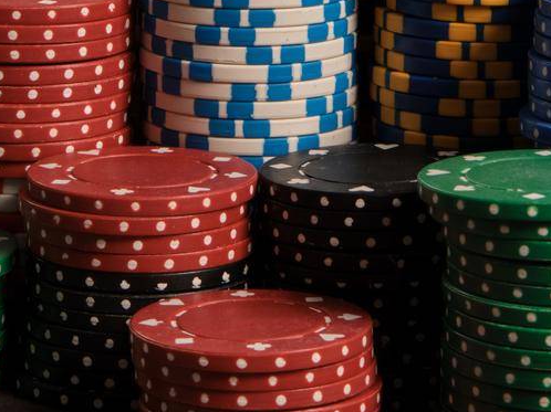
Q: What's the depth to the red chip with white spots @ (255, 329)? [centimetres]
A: About 53.9 centimetres
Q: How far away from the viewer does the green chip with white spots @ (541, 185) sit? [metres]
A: About 0.537 metres
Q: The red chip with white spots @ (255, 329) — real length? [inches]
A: About 1.5 inches
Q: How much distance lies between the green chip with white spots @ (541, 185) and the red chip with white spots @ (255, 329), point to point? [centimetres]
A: About 5.1 centimetres
